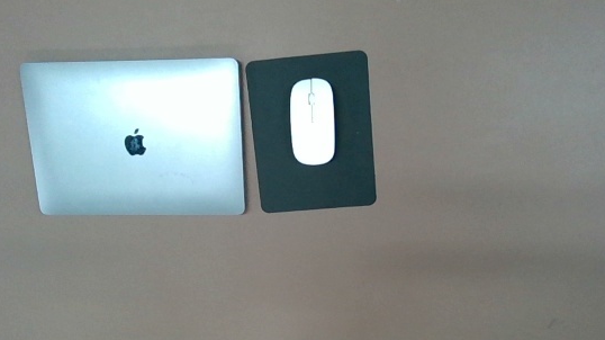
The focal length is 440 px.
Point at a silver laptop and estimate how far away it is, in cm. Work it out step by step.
Position in the image: (133, 136)
Edge pixels: (31, 141), (241, 136)
Size in the image = √((241 − 31)² + (141 − 136)²) = 210 px
Physical size ≈ 30.1 cm
Depth = focal length × physical size ÷ size in the image = 440 × 30.1 ÷ 210 = 63.1 cm
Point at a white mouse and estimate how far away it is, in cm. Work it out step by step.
Position in the image: (310, 99)
Edge pixels: (312, 78), (312, 164)
Size in the image = 164 − 78 = 86 px
Physical size ≈ 11.5 cm
Depth = focal length × physical size ÷ size in the image = 440 × 11.5 ÷ 86 = 58.8 cm
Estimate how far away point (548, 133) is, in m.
0.587
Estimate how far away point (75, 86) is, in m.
0.592
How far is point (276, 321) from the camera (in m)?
0.654
